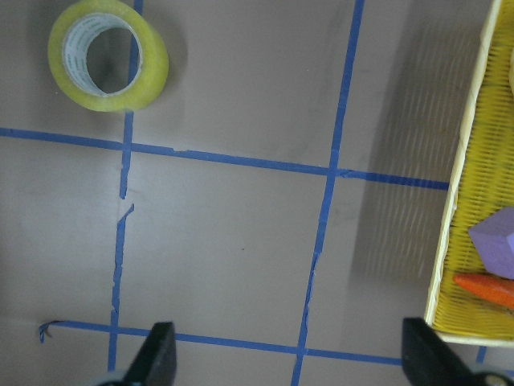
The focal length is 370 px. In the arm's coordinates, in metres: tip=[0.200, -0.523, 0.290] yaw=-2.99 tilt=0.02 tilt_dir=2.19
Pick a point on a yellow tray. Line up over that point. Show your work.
Yellow tray: at (463, 318)
Where the gripper would land: (268, 213)
Error right in the picture ≈ 0.219 m
Error up in the picture ≈ -0.120 m
Picture right, in the arm's axes = (cos(yaw), sin(yaw)) = (cos(-2.99), sin(-2.99)) = (-0.989, -0.151)
Picture up, in the arm's axes = (-sin(yaw), cos(yaw)) = (0.151, -0.989)
Move = error right × picture right + error up × picture up = 0.219 × (-0.989, -0.151) + (-0.120) × (0.151, -0.989) = (-0.235, 0.086) m
Goal = tip + move = (0.200, -0.523) + (-0.235, 0.086) = (-0.035, -0.437) m
Distance to move = √((-0.235)² + 0.086²) = 0.250 m
Lined up to begin with (within 0.02 m)? 0.250 ≥ 0.02, so no
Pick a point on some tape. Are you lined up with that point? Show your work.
Tape: at (88, 18)
Where the gripper would land: (268, 213)
Error right in the picture ≈ -0.178 m
Error up in the picture ≈ 0.211 m
Picture right, in the arm's axes = (cos(yaw), sin(yaw)) = (cos(-2.99), sin(-2.99)) = (-0.989, -0.151)
Picture up, in the arm's axes = (-sin(yaw), cos(yaw)) = (0.151, -0.989)
Move = error right × picture right + error up × picture up = -0.178 × (-0.989, -0.151) + 0.211 × (0.151, -0.989) = (0.208, -0.182) m
Goal = tip + move = (0.200, -0.523) + (0.208, -0.182) = (0.408, -0.705) m
Distance to move = √(0.208² + (-0.182)²) = 0.276 m
Lined up (within 0.02 m)? 0.276 ≥ 0.02, so no
